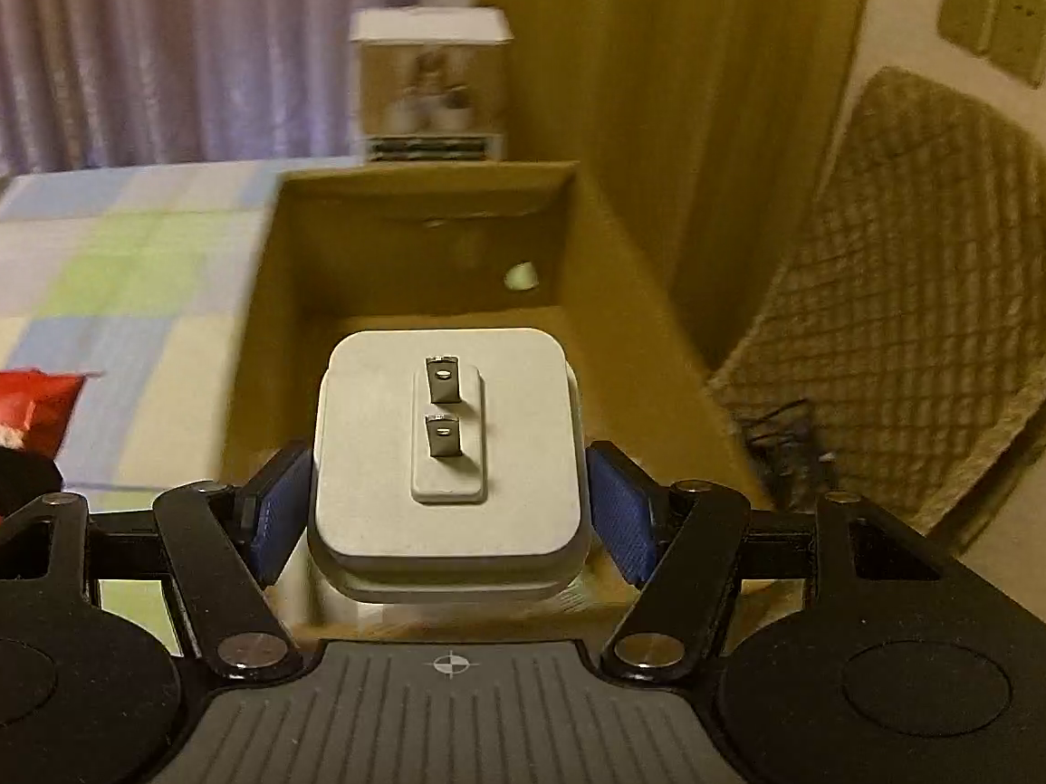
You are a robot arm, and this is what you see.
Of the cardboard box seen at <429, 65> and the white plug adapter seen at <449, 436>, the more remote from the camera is the cardboard box.
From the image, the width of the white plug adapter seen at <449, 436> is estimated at 5.1 centimeters.
